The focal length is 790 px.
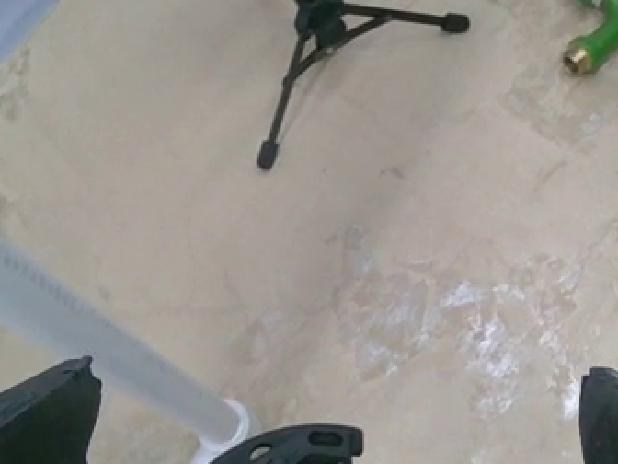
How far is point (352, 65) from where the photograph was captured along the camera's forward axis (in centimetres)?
64.2

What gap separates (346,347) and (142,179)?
0.719 ft

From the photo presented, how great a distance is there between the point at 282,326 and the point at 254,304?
0.027 m

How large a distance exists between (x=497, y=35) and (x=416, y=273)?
211 mm

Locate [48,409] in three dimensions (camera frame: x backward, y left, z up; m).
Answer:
(-0.126, 0.040, -0.028)

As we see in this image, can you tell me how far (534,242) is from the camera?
1.787 ft

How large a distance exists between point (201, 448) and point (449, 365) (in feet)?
0.555

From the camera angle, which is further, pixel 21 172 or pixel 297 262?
pixel 21 172

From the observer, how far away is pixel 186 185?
2.062 ft

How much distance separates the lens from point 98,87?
0.689m

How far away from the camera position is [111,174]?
649mm

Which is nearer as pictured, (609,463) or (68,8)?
(609,463)

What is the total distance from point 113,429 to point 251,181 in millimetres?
206

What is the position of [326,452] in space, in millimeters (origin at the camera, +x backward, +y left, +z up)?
(-260, -6, -73)

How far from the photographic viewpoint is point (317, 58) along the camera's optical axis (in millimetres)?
624

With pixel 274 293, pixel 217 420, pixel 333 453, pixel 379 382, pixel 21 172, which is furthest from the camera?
pixel 21 172

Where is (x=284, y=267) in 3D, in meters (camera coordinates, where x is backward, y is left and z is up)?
(-0.580, 0.017, -0.026)

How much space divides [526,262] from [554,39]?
0.191 m

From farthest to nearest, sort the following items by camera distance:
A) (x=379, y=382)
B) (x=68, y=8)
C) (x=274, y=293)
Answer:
(x=68, y=8) > (x=274, y=293) > (x=379, y=382)

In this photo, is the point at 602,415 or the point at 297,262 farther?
the point at 297,262

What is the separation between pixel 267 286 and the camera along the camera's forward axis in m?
0.577

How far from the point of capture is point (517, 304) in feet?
1.735

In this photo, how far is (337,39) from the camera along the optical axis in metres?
0.597
